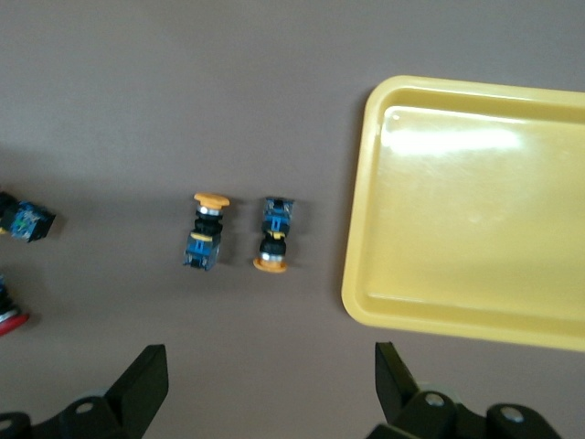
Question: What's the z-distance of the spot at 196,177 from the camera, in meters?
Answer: About 0.40m.

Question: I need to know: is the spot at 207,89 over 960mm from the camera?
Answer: No.

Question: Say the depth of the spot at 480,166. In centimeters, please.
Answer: About 38cm.

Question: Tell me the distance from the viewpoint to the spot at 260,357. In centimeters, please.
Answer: About 43cm.

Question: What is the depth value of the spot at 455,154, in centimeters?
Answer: About 38cm.

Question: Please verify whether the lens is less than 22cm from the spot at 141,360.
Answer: Yes.

